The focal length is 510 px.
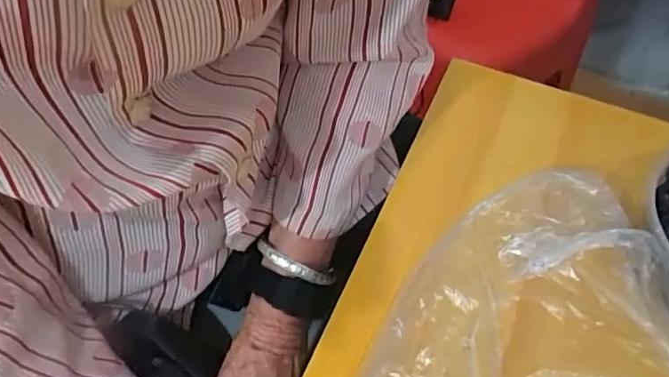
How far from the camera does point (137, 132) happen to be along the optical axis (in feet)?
0.788

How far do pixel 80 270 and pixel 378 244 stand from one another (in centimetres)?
17.6

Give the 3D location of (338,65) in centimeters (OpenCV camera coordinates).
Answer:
(0.3, -7.2, 31.3)

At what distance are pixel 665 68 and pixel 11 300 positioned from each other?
1189 millimetres

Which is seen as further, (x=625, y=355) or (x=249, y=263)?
(x=249, y=263)

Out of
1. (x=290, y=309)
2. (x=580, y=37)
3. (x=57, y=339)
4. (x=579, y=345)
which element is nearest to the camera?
(x=57, y=339)

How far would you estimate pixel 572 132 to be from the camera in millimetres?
394

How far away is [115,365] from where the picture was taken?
11.06 inches

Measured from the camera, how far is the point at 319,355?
27.8cm

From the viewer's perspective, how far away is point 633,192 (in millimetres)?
342

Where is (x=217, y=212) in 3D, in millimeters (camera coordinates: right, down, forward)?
(-70, 16, 309)

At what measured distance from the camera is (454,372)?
27.0 centimetres

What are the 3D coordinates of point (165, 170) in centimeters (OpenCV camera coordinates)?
(-7.7, -0.7, 23.8)

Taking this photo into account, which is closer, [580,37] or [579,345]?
[579,345]

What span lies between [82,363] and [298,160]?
0.168 meters

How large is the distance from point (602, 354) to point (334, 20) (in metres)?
0.238

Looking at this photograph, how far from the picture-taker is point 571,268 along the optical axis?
0.298 m

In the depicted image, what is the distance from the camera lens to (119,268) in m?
0.303

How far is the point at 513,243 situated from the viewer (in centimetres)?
32.2

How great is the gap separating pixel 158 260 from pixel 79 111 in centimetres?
12.4

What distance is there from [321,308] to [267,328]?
3.8 centimetres

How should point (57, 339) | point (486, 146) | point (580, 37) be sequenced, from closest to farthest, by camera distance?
point (57, 339)
point (486, 146)
point (580, 37)

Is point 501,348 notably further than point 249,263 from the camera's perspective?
No
